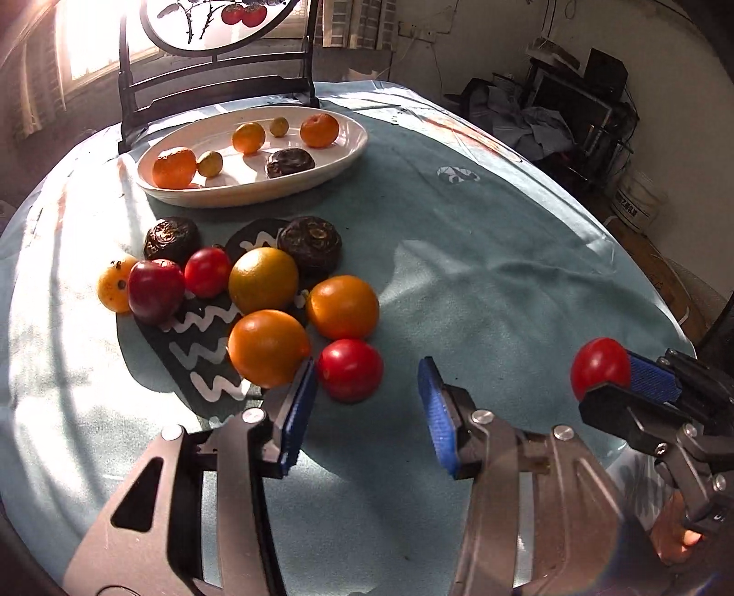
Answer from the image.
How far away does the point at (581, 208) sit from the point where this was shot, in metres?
Its depth is about 0.325 m.
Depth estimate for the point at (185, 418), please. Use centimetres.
The camera is 10.9 cm from the point at (185, 418).
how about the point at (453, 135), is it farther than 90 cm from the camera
nope
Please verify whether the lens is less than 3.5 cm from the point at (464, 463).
nope
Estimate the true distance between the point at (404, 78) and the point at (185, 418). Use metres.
~1.360 m
